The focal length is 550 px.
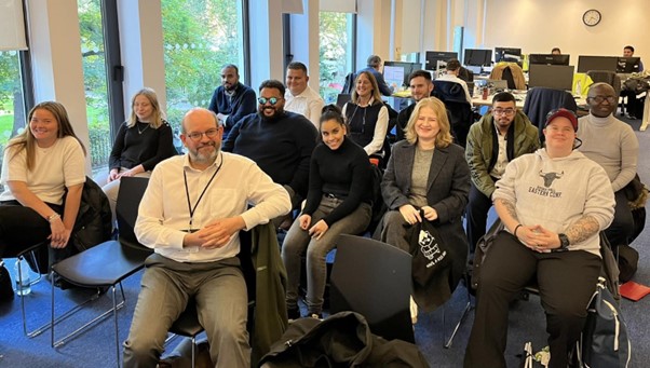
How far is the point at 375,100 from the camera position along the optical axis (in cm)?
434

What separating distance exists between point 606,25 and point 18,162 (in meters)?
13.5

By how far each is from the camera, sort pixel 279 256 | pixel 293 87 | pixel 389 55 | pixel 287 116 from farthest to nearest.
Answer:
1. pixel 389 55
2. pixel 293 87
3. pixel 287 116
4. pixel 279 256

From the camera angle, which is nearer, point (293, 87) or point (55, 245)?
point (55, 245)

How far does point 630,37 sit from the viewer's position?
42.3 feet

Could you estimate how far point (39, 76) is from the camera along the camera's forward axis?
150 inches

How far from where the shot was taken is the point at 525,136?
11.1 feet

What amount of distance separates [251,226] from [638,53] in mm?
13495

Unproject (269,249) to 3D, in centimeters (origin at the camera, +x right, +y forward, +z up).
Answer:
(-23, 226, -27)

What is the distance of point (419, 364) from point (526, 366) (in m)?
0.81

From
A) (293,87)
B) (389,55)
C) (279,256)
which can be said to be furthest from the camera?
(389,55)

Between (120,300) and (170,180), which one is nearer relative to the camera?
(170,180)

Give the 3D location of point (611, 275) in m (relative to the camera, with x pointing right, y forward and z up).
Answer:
(1.29, 2.48, -0.41)

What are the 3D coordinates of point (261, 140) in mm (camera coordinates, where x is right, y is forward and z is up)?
(-403, 3521, 275)

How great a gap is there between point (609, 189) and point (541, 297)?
574 mm

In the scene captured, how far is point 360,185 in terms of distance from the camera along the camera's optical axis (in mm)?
2984

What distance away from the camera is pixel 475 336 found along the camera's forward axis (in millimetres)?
2412

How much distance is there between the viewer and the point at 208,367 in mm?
2402

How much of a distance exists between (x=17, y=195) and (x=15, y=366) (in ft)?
3.11

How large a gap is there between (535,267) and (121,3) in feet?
12.0

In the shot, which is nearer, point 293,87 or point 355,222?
point 355,222

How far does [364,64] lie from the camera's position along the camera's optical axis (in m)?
8.49

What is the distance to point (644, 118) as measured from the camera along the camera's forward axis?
8.89 meters
